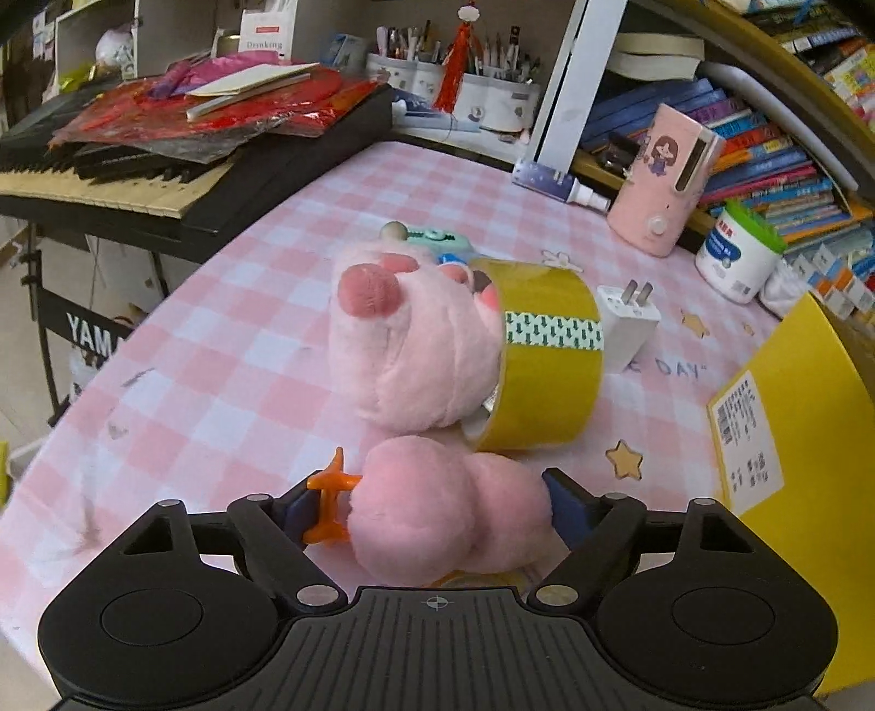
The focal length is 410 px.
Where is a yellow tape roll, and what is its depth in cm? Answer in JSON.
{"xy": [554, 342], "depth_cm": 14.6}
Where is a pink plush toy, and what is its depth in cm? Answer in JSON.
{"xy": [432, 512], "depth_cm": 11.3}
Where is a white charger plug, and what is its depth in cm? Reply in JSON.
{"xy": [630, 317], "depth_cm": 21.7}
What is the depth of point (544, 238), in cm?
35.9
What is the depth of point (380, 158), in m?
0.41
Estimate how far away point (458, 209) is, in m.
0.36
